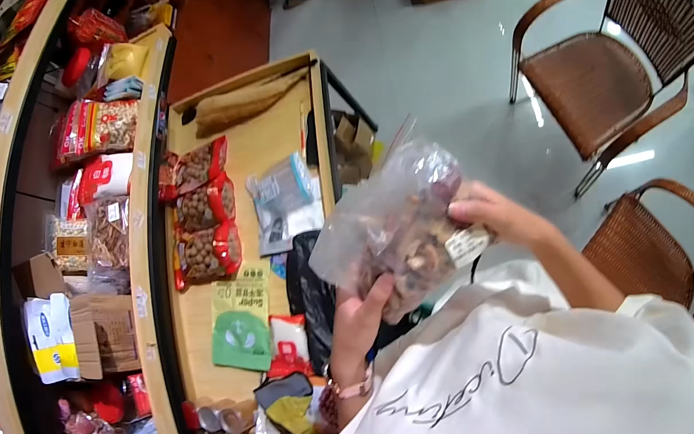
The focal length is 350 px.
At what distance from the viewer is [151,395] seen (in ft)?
1.991

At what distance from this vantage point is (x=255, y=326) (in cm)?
99.2

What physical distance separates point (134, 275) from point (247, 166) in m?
0.584

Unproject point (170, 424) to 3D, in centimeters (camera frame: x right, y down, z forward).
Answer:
(-41.3, 44.7, 61.0)

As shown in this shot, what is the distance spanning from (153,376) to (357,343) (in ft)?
1.846

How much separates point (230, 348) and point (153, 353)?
1.275ft

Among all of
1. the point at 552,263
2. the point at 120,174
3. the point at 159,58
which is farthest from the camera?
the point at 159,58

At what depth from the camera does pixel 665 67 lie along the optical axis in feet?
2.191

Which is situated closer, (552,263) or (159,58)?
(552,263)

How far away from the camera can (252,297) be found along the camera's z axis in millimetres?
1014

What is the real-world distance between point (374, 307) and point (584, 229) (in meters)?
1.256

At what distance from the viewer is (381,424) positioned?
0.945 feet

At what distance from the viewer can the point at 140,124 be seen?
0.753m

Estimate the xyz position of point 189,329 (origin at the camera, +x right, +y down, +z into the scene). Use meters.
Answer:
(-0.548, 0.374, 1.073)

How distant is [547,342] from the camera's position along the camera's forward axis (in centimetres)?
23.5

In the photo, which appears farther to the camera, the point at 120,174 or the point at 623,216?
the point at 623,216

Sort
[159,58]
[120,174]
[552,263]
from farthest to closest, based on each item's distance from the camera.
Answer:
[159,58] > [120,174] > [552,263]

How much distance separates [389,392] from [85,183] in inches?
32.96

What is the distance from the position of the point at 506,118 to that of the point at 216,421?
1598 millimetres

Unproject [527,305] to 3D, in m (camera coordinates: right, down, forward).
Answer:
(0.229, 0.115, 0.398)

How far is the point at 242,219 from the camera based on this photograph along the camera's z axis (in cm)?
109.0

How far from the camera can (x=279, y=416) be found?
32.45 inches
